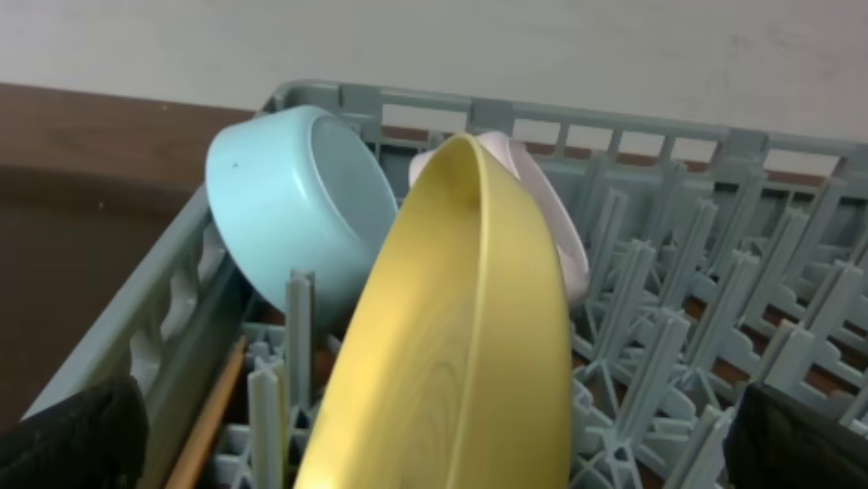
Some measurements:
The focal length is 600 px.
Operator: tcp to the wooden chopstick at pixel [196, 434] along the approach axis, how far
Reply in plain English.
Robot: Moving straight along its axis, the tool tip reaches the level of the wooden chopstick at pixel [196, 434] after 11.7 cm.
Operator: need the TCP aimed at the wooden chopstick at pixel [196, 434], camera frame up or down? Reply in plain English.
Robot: Per the wrist feed, pointing the jaws at the wooden chopstick at pixel [196, 434] needs a move down.
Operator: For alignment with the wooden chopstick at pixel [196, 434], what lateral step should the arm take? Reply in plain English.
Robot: Laterally, the wooden chopstick at pixel [196, 434] lies away from the gripper tips by 10.1 cm to the left.
